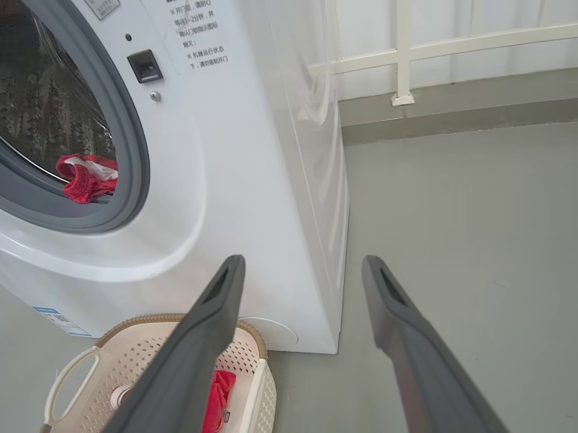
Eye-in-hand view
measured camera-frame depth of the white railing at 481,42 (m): 1.002
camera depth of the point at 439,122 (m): 1.001
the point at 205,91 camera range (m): 0.231
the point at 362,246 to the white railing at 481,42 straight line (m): 0.869
